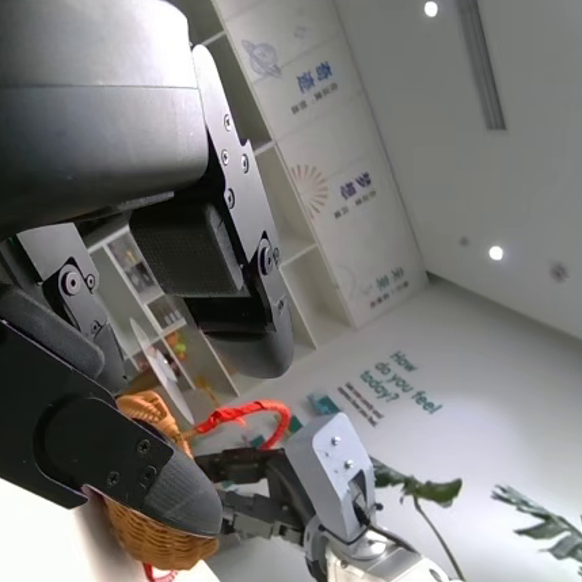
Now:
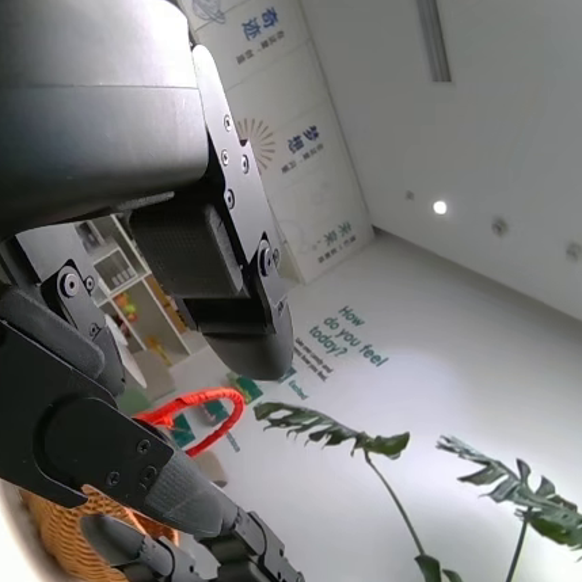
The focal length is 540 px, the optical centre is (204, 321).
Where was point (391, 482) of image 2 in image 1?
[443, 532]
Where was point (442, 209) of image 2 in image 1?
[499, 255]
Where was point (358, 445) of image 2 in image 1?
[407, 491]
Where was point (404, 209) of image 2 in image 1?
[459, 255]
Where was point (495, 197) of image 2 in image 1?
[554, 243]
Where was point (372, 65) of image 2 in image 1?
[425, 114]
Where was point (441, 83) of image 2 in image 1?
[495, 131]
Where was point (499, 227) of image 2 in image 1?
[559, 272]
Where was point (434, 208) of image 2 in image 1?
[490, 253]
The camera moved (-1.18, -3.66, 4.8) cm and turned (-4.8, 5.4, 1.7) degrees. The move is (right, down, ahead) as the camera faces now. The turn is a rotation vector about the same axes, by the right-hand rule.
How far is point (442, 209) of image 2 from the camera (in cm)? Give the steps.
Match in image 1: (499, 255)
Lens distortion: small
Corrected for the turn = (499, 255) rotated by (4.8, -5.4, -1.7) degrees = (437, 205)
Shift in x = 437 − 442 = -5 px, too small to triangulate
Depth by eye ≈ 344.0 cm
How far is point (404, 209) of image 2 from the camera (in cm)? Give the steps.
Match in image 1: (459, 255)
Lens distortion: small
Corrected for the turn = (459, 255) rotated by (4.8, -5.4, -1.7) degrees = (400, 205)
Shift in x = 400 − 404 = -4 px, too small to triangulate
Depth by eye ≈ 382.2 cm
